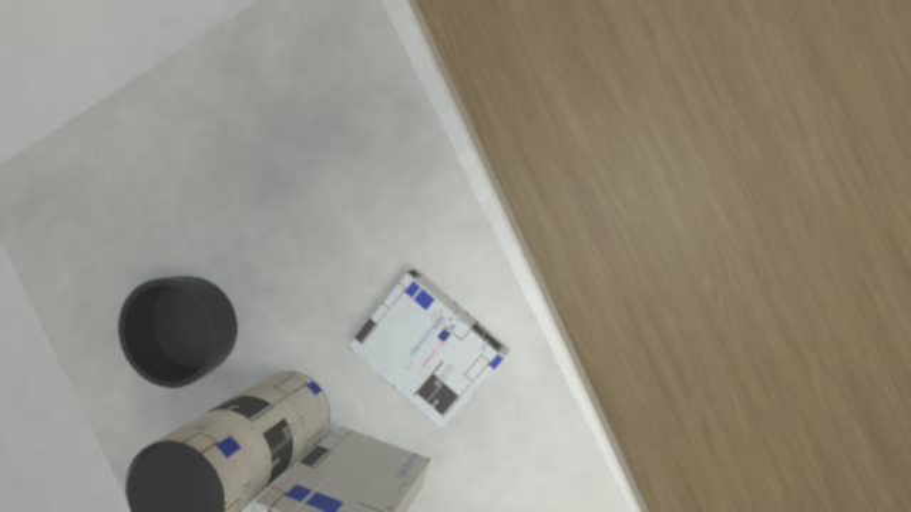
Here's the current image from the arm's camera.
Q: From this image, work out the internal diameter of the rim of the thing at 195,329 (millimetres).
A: 61 mm
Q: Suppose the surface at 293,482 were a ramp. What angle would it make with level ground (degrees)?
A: 90°
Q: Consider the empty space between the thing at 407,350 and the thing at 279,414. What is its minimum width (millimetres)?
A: 40 mm
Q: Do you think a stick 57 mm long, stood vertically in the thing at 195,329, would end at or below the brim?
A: Nope
